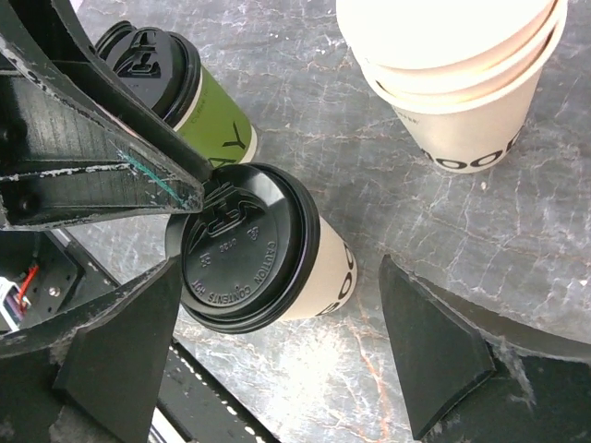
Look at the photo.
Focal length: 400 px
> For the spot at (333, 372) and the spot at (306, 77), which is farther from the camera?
The spot at (306, 77) is more distant.
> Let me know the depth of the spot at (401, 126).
Close to 308 millimetres.
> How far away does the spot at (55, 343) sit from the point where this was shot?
The depth is 71 millimetres.
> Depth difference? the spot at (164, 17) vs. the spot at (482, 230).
Roughly 222 millimetres.
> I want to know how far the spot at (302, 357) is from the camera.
About 293 millimetres.
